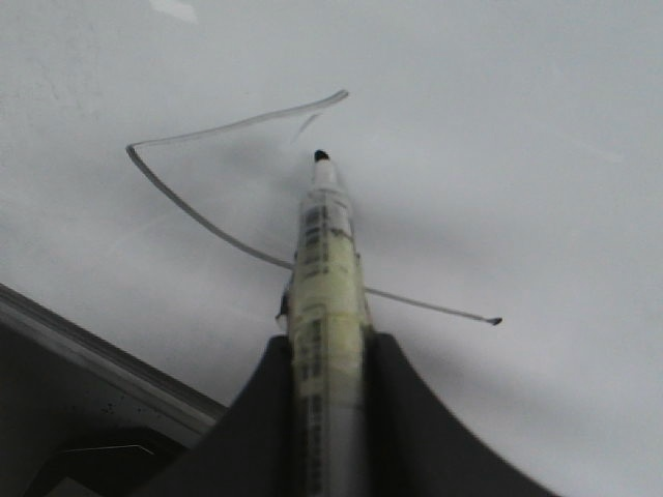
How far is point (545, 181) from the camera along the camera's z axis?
163 millimetres

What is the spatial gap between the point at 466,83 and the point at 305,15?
5.6 centimetres

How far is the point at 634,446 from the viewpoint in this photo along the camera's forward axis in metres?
0.189

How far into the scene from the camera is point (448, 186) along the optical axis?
0.171m

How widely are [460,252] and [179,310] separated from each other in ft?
0.400

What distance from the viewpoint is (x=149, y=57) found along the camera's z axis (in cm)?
18.1

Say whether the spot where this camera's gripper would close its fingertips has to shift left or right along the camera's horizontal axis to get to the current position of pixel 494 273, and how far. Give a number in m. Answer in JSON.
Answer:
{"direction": "right", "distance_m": 0.055}

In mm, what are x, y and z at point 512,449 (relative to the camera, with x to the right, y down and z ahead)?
(70, 85, 204)

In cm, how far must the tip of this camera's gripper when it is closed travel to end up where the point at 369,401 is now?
2.2

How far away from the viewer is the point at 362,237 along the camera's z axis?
0.186m

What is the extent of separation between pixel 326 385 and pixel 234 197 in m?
0.114

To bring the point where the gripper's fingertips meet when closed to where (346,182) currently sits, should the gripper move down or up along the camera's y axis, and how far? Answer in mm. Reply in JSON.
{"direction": "up", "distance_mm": 51}

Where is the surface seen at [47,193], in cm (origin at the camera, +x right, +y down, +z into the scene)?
(-12.1, -1.9, 21.4)

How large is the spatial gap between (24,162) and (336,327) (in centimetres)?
17.5

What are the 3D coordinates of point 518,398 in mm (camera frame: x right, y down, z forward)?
(69, 61, 194)

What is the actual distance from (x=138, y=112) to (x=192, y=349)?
104 millimetres

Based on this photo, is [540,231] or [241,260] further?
[241,260]

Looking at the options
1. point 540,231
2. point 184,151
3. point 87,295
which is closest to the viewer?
point 540,231

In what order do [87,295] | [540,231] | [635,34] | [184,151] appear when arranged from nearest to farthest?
[635,34]
[540,231]
[184,151]
[87,295]

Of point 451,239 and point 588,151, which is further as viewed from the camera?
point 451,239

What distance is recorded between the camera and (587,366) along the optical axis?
182 millimetres

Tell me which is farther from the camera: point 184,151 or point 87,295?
point 87,295

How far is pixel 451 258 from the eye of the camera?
0.180 metres

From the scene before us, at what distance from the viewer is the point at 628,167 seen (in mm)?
155

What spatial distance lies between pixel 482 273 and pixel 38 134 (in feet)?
0.591

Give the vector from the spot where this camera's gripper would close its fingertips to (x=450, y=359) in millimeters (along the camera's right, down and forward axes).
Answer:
(43, 15, 78)

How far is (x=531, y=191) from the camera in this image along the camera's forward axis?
165mm
